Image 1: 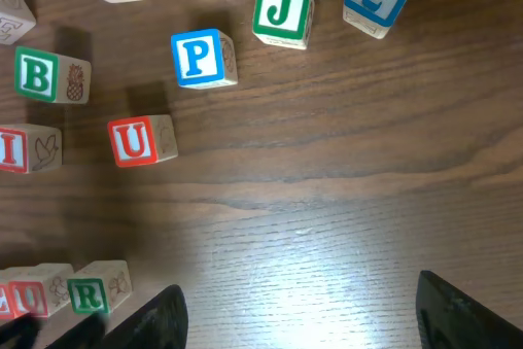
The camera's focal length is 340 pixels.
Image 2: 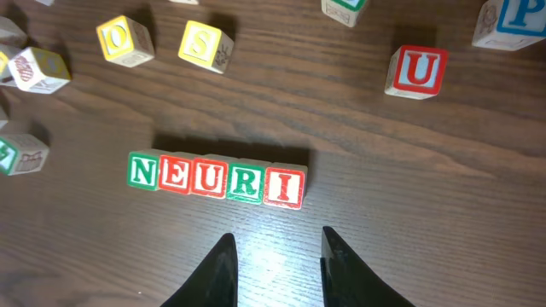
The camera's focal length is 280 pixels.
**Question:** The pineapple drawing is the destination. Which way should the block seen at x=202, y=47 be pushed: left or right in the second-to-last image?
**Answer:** Left.

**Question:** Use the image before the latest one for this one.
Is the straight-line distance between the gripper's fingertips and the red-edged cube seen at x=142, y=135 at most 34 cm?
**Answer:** Yes.

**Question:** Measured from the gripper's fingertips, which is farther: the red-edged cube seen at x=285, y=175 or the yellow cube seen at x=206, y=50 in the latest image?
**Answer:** The yellow cube.

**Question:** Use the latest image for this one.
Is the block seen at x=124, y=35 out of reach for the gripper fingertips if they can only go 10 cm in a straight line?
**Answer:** Yes.

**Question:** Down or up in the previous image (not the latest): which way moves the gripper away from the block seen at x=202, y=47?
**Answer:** Down.

